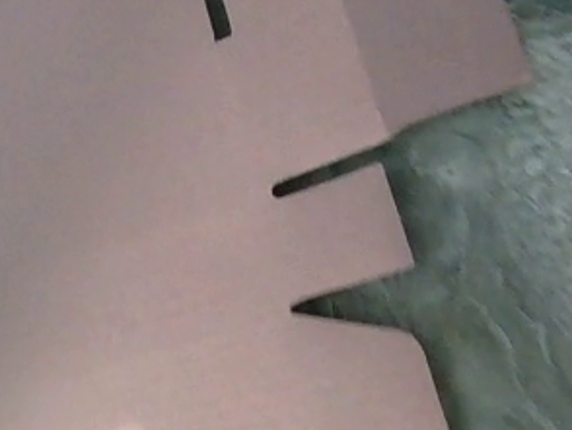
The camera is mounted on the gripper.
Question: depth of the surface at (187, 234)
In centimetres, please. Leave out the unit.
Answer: 20.8

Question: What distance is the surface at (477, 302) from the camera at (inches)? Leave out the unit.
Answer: 6.9

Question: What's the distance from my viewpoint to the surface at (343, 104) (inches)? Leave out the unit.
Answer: 7.4

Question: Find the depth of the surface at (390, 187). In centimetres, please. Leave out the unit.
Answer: 18.3

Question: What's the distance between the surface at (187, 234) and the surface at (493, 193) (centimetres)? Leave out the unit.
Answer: 8.2

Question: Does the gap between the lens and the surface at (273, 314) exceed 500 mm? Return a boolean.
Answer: False

